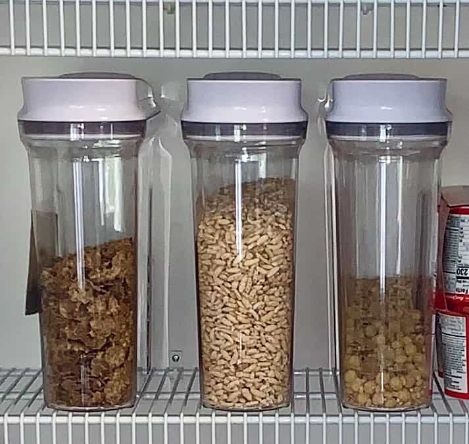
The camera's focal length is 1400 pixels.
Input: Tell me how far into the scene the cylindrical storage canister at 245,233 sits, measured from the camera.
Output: 123 centimeters from the camera.
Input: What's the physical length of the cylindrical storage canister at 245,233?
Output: around 30 centimeters
